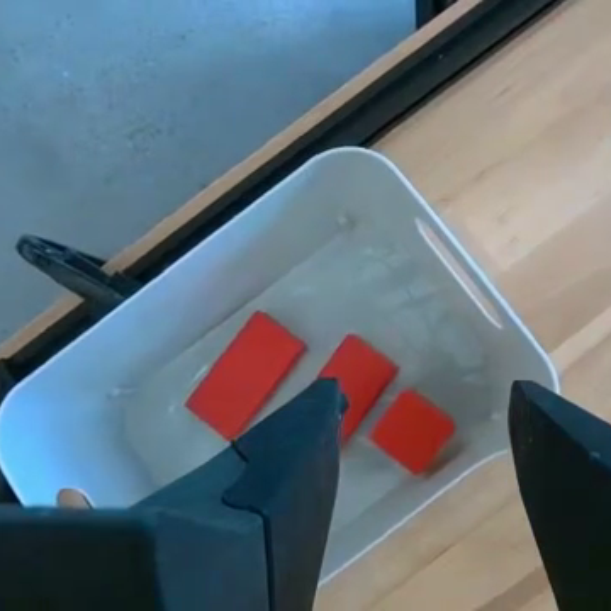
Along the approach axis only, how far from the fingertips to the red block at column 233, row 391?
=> 5.7 inches in the pointing direction.
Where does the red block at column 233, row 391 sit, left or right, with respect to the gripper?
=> Left, judging by the image.
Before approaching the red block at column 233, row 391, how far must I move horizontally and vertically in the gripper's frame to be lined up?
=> Go 3.2 inches left and 2.9 inches down.
